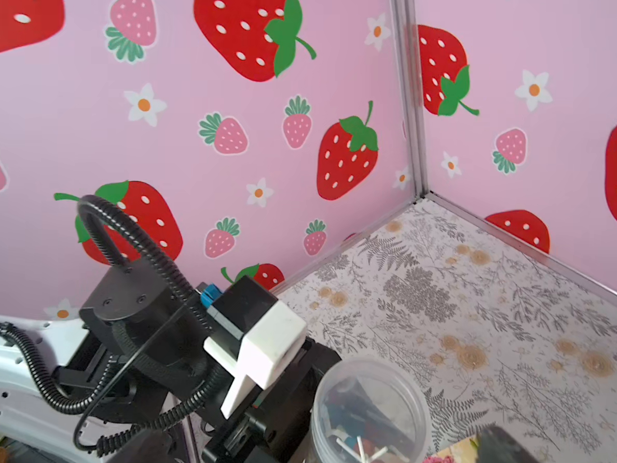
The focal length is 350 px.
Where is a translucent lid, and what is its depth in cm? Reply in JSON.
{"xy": [353, 435], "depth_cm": 18.0}
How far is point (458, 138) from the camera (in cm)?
77.0
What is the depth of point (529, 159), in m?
0.64
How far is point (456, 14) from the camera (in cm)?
62.9
